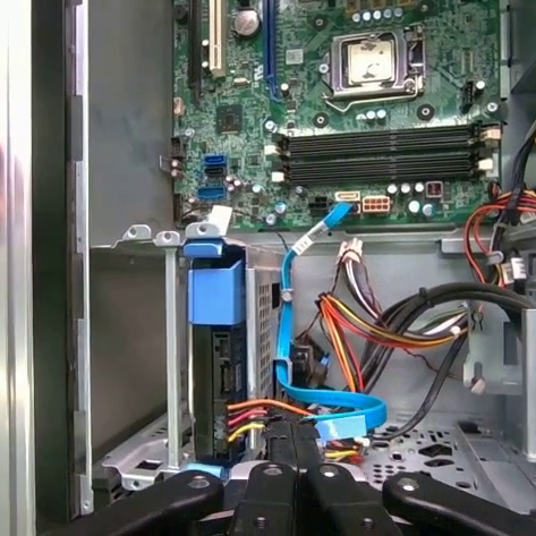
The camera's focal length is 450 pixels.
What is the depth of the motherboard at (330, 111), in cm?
33.9
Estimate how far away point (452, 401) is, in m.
0.335
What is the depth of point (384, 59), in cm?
32.8
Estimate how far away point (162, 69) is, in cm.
36.3
